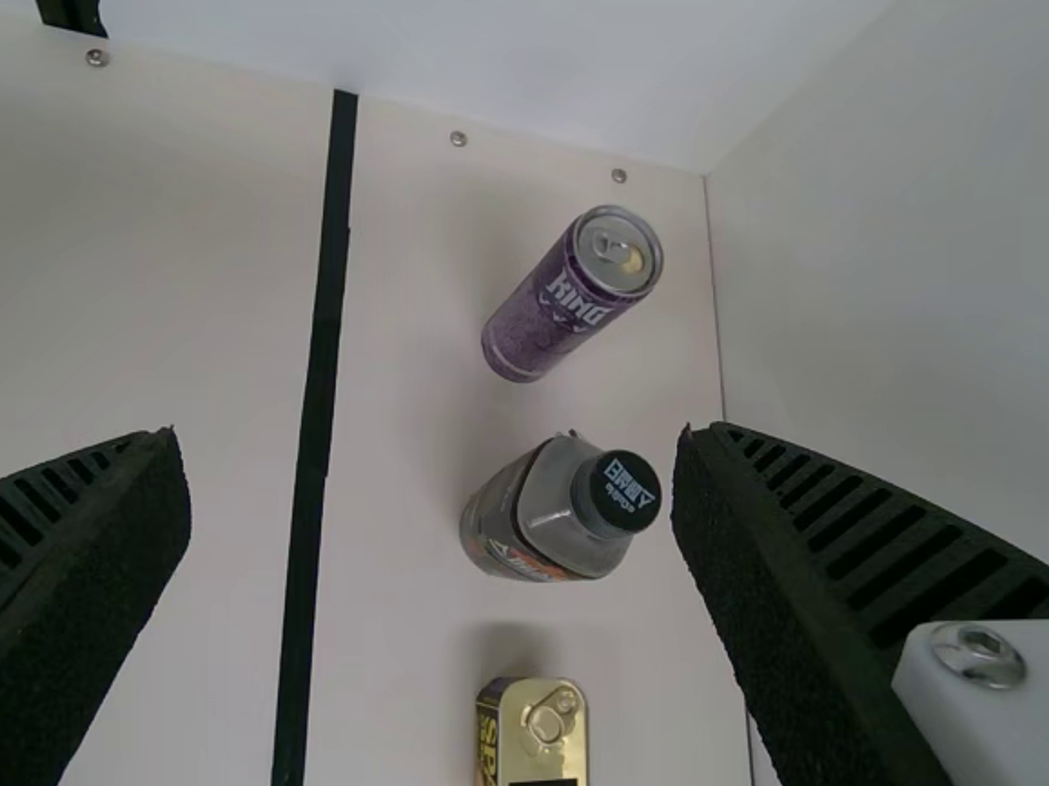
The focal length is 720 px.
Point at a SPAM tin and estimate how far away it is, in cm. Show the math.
Pixel: (536, 765)
Opposite edges: (474, 756), (587, 756)
Size in the image = 587 - 474 = 113 px
Physical size ≈ 6.6 cm
Distance = focal length × physical size / size in the image = 720 × 6.6 / 113 = 42.1 cm
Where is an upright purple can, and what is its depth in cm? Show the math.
Pixel: (554, 311)
Opposite edges: (541, 258), (596, 330)
Size in the image = √((596 - 541)² + (330 - 258)²) = 91 px
Physical size ≈ 5.2 cm
Distance = focal length × physical size / size in the image = 720 × 5.2 / 91 = 41.1 cm
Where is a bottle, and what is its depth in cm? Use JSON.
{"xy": [536, 512], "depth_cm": 35.6}
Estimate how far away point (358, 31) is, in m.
0.483
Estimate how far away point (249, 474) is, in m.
0.436
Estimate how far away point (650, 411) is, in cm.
54.1
